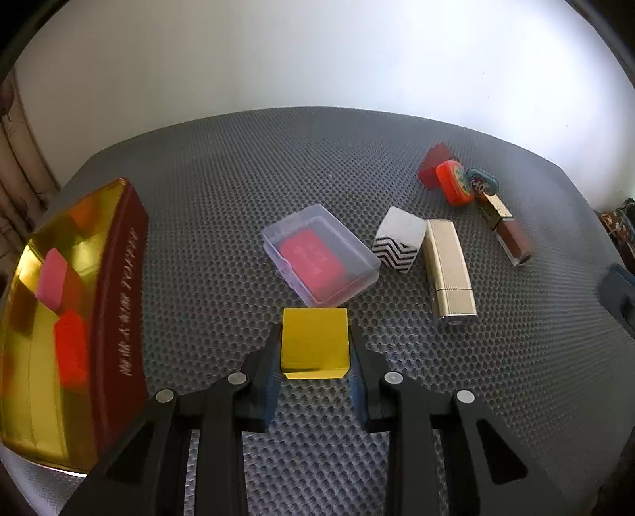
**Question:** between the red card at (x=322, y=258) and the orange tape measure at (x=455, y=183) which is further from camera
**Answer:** The orange tape measure is further.

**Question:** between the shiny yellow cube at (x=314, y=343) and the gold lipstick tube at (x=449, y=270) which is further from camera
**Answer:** The gold lipstick tube is further.

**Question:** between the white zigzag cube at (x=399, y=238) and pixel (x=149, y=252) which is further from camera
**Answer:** Pixel (x=149, y=252) is further.

